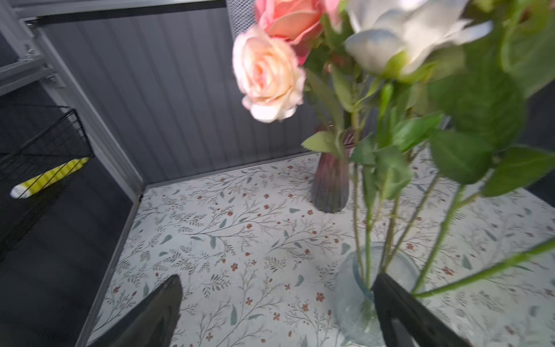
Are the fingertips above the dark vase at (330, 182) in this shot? No.
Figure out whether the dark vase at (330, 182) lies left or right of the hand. Right.
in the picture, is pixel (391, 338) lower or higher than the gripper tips Lower.
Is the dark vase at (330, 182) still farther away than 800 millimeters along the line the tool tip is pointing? No.
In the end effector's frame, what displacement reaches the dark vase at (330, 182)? 134 millimeters to the right / 144 millimeters down / 354 millimeters forward.
